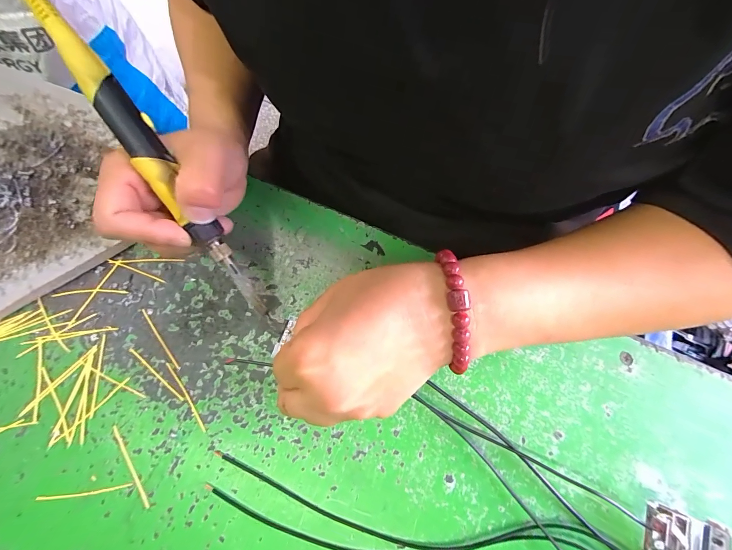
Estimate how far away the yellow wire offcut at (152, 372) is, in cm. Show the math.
Endpoints: (129, 348), (183, 400)
Actual size ≈ 4.9 cm
Apparent size = √((183 − 129)² + (400 − 348)²) = 75 px
Focal length ≈ 320 px
Distance = focal length × actual size / apparent size = 320 × 4.9 / 75 = 20.9 cm
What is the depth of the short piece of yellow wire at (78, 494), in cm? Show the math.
Endpoints: (35, 500), (132, 486)
Actual size ≈ 5.8 cm
Apparent size = √((132 − 35)² + (500 − 486)²) = 98 px
Distance = focal length × actual size / apparent size = 320 × 5.8 / 98 = 18.9 cm
